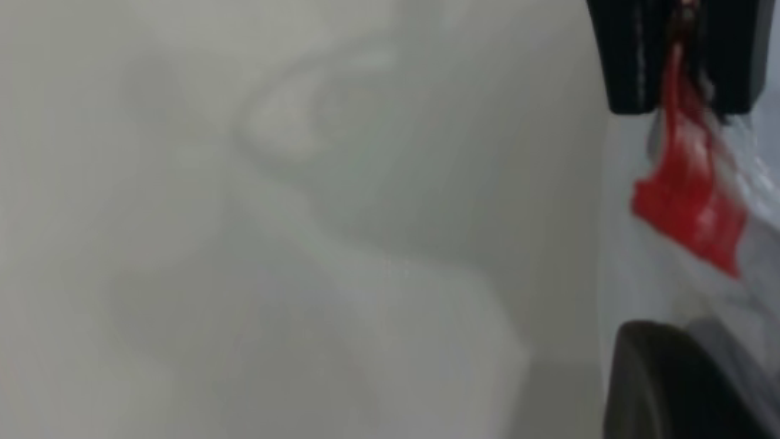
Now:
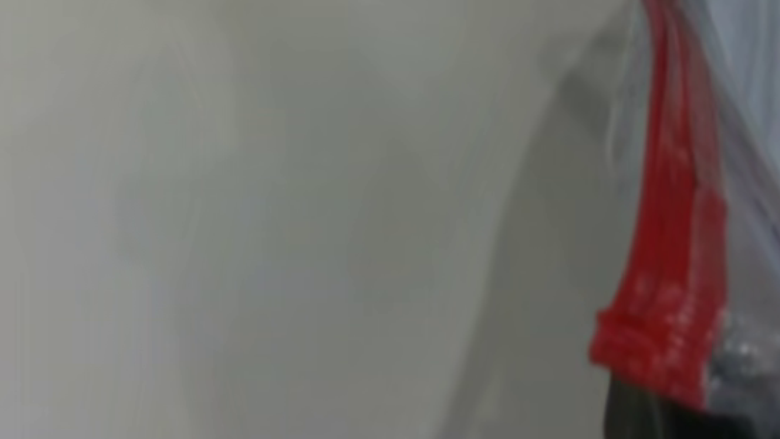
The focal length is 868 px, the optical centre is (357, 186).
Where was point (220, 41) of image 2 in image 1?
[119, 320]
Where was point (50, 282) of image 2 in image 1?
out of view
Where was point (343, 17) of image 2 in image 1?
[244, 272]
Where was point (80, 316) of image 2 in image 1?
out of view
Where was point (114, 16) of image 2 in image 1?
[4, 309]
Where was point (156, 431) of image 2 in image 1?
out of view
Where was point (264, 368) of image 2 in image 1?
out of view
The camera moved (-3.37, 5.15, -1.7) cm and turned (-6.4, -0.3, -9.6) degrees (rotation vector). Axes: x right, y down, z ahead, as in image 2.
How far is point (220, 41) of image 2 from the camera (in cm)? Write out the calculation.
Match in image 1: (119, 320)
Lens distortion: small
Without the rotation = (119, 320) rotated by (6.4, 0.3, 9.6) degrees = (115, 182)
Disparity in y = 182 − 41 = 141 px
Pixels from centre = 182 − 186 = -4 px
Depth = (focal length × move down − pixels from centre × move ahead) / disparity = (868 × 5.15 − (-4) × (-1.7)) / 141 = (4470.2 − 6.8) / 141 = 4463.4 / 141 = 31.7 cm
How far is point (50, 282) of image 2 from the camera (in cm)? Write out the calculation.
Match in image 1: out of view, so can't triangulate
Depth ≈ 29.5 cm
